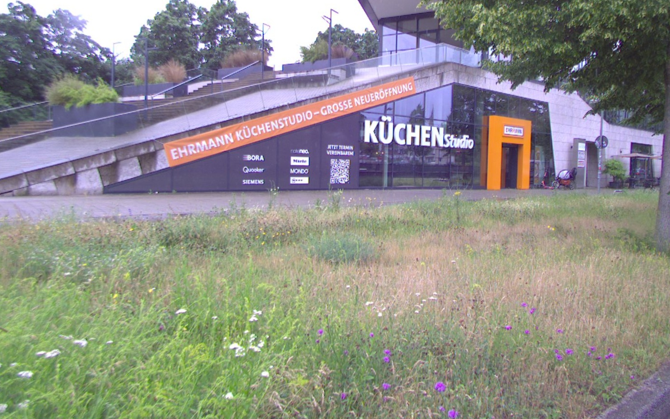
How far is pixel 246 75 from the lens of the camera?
94.1 ft

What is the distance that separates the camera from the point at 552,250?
704cm

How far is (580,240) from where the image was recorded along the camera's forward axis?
8101 millimetres

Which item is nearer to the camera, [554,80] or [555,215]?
[554,80]

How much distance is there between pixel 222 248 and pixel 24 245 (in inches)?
84.6

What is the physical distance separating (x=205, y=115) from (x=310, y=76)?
5764 millimetres

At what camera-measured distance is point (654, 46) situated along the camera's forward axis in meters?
7.05

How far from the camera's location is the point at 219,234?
699cm

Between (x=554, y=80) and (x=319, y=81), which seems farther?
(x=319, y=81)

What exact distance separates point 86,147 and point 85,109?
12.7 ft

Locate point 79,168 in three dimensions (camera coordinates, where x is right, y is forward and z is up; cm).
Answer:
(-777, 1496, 121)

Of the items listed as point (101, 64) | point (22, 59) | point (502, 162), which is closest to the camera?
point (502, 162)

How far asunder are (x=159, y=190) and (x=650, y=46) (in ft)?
46.8

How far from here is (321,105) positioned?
1964 centimetres

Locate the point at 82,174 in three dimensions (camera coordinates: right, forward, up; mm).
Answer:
(-7695, 15029, 1058)

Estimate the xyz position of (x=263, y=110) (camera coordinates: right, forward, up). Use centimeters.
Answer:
(-269, 1820, 361)

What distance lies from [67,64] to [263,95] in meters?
27.7

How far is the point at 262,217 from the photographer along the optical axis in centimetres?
893

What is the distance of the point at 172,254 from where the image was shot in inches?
238

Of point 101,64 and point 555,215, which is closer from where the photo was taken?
point 555,215

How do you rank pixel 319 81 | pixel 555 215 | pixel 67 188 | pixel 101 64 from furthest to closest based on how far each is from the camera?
pixel 101 64 → pixel 319 81 → pixel 67 188 → pixel 555 215

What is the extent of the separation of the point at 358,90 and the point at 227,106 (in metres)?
5.63

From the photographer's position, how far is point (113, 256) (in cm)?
525
